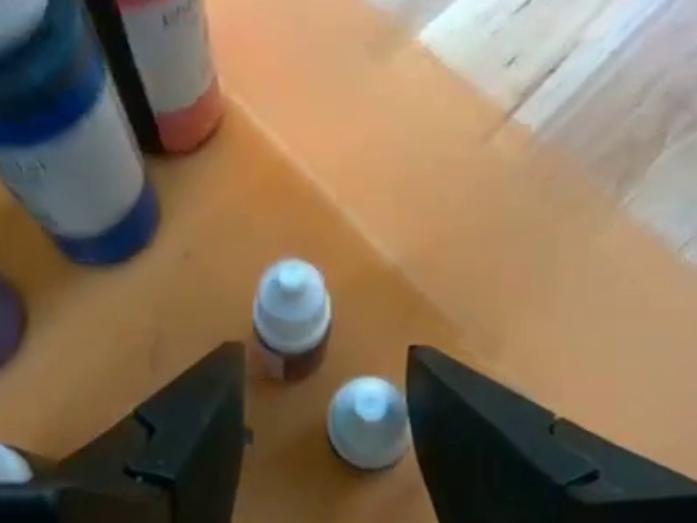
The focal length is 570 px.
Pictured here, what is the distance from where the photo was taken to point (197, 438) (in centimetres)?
6.5

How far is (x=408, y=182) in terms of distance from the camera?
18.6cm

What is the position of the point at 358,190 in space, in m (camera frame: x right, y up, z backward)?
(0.003, 0.022, -0.182)

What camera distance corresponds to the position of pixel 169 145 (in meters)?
0.171

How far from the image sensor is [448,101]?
202 millimetres

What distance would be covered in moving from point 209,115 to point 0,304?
82 mm

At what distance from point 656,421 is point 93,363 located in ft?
0.504

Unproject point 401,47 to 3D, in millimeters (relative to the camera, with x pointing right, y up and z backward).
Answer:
(19, 78, -211)

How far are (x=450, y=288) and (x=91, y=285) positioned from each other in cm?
10.6

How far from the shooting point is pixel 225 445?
3.17 inches

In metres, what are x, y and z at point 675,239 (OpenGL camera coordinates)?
(0.100, 0.007, -0.185)

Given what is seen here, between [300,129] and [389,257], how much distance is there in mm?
55

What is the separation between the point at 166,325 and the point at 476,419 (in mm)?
102

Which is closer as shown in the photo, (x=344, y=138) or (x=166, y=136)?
(x=166, y=136)

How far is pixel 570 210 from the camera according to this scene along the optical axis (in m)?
0.187

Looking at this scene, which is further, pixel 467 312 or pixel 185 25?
pixel 467 312

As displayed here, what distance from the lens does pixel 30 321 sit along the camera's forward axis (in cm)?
15.1

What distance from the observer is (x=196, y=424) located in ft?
0.226

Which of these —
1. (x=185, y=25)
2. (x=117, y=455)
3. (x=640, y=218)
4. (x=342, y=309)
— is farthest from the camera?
(x=640, y=218)

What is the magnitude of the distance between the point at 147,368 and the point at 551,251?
124mm

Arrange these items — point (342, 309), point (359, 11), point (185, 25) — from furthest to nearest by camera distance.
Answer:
point (359, 11), point (342, 309), point (185, 25)

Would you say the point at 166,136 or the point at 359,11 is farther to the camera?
the point at 359,11

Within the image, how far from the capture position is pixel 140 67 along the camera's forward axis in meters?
0.141
